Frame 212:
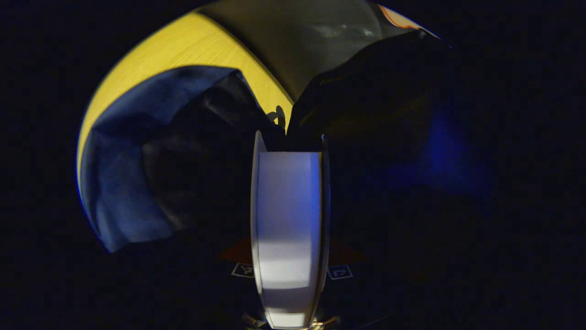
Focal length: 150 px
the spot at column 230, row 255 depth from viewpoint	7.0 cm
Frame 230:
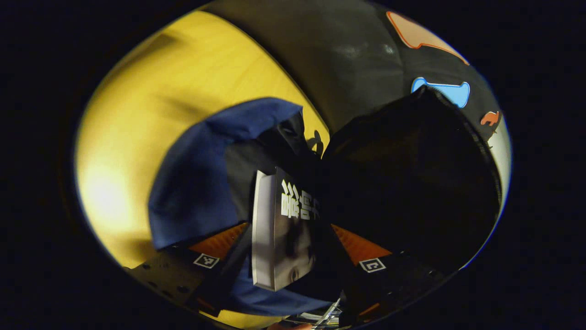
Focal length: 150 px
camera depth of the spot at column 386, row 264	5.7 cm
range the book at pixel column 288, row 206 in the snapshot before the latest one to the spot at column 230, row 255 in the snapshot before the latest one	5.8 cm
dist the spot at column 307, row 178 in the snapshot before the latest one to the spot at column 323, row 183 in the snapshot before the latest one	0.8 cm
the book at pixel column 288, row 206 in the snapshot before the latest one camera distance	6.2 cm
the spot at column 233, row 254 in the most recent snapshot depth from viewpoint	8.2 cm
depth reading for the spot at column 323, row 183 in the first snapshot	6.5 cm
